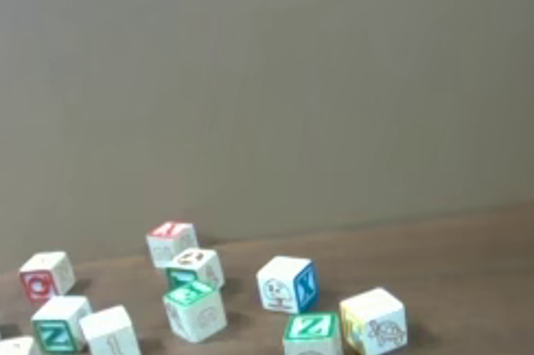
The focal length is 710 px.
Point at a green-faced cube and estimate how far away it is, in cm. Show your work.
Location: (311, 340)
Edge pixels: (285, 347), (340, 347)
Apparent span = 340 − 285 = 55 px
Real span ≈ 3.3 cm
Distance = focal length × real span ÷ apparent span = 710 × 3.3 ÷ 55 = 42.6 cm
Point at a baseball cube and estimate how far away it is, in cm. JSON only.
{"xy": [108, 329], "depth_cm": 47.0}
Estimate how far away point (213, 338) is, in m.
0.50
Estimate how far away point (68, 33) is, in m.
0.56
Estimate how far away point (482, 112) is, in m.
0.58
